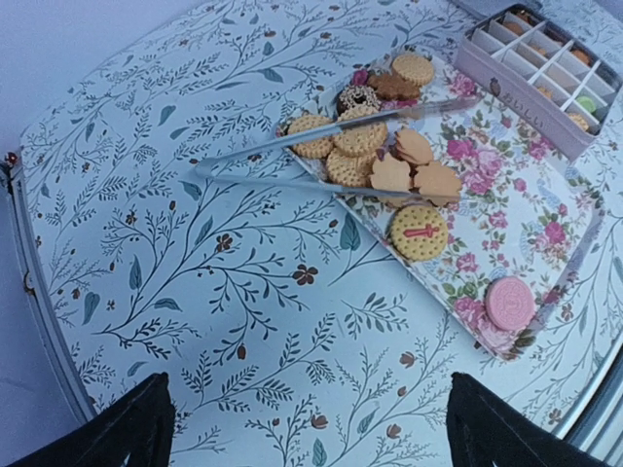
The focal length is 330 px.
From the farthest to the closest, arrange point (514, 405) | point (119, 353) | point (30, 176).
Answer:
1. point (30, 176)
2. point (119, 353)
3. point (514, 405)

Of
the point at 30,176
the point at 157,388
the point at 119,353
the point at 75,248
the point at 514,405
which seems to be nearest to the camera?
the point at 157,388

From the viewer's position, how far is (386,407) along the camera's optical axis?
0.219 metres

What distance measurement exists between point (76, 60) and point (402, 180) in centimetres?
49.3

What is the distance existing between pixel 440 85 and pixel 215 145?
253 mm

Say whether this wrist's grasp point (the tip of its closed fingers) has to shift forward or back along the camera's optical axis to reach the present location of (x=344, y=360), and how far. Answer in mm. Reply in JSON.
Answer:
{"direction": "forward", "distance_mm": 142}

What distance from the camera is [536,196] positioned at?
267 millimetres

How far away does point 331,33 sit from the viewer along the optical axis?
0.375 m

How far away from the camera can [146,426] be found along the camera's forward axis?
0.075 metres

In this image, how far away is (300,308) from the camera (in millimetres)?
253

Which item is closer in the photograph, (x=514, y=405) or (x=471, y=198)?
(x=514, y=405)

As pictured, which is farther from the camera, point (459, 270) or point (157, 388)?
point (459, 270)

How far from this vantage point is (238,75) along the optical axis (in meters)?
0.358

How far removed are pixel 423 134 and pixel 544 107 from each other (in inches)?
5.18

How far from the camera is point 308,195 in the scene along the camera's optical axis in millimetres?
290

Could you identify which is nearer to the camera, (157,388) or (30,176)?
(157,388)

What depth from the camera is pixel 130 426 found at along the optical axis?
0.066 metres

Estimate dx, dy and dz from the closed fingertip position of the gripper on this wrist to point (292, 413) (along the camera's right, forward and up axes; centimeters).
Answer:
(-1.2, 12.9, -8.7)

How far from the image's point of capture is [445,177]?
0.265 meters

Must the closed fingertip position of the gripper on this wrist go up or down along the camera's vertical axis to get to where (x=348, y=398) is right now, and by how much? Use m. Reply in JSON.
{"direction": "down", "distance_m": 0.074}

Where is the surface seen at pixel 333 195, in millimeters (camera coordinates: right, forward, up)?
(20, 271, 28)

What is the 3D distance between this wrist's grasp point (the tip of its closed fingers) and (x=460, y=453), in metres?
0.051

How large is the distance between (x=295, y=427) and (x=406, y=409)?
0.084 m

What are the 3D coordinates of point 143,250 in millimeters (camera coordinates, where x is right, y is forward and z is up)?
(-153, 283, -20)

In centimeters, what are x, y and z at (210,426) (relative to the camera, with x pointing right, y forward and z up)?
(-7.7, 22.2, -15.5)

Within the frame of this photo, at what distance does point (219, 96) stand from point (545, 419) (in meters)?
0.455

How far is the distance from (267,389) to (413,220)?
177mm
